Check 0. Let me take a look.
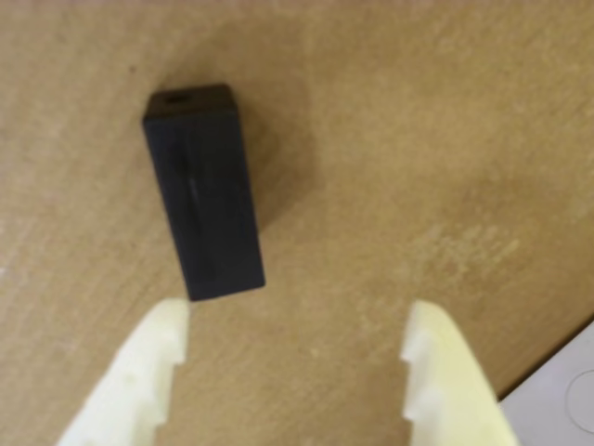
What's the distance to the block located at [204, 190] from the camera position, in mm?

147

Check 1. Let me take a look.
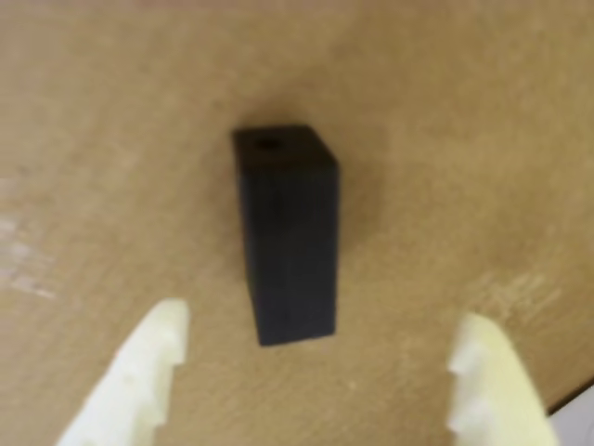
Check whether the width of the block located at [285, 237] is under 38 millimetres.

yes

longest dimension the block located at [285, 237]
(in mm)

43

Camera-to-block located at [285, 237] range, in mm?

144

